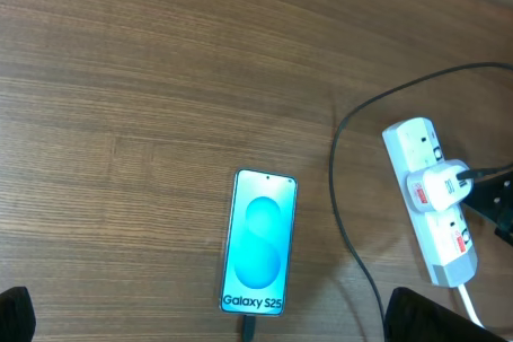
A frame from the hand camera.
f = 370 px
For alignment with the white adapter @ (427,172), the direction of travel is right.
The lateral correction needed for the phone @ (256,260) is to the right.
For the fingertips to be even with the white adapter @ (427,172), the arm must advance 12 inches.
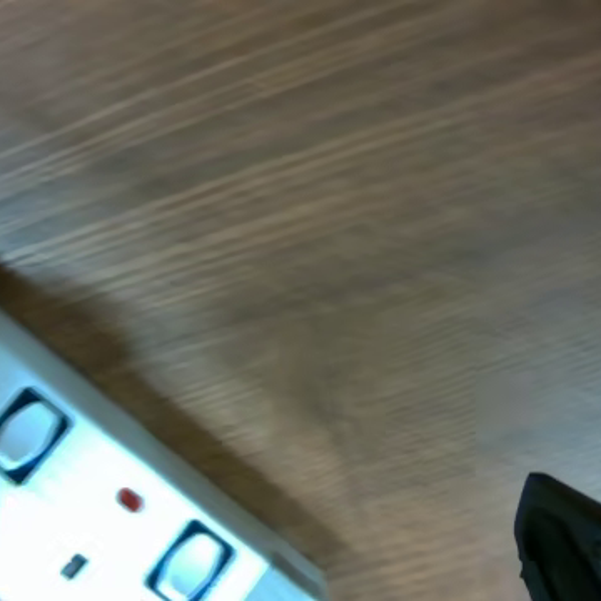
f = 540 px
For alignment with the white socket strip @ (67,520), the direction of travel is left.
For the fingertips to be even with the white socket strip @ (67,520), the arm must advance 1 inch.
